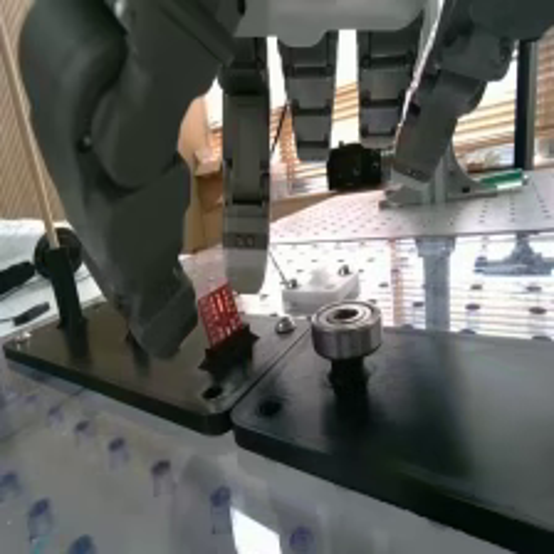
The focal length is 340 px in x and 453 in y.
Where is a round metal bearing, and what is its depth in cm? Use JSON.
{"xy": [347, 332], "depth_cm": 10.5}
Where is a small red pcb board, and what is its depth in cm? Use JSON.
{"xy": [221, 315], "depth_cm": 14.7}
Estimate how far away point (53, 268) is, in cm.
21.8
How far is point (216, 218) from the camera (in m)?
3.36
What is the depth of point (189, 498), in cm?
9.2
